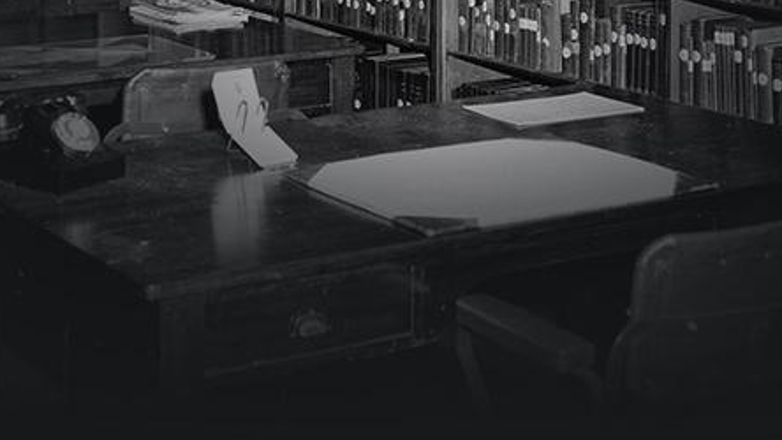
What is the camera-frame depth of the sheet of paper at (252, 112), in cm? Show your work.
Edges: (222, 70), (273, 169)
Physical size across the line of sight ≈ 22.1 cm
Size in pixels = √((273 - 222)² + (169 - 70)²) = 111 px
Focal length ≈ 1710 px
Depth = focal length × physical size / size in pixels = 1710 × 22.1 / 111 = 340.5 cm
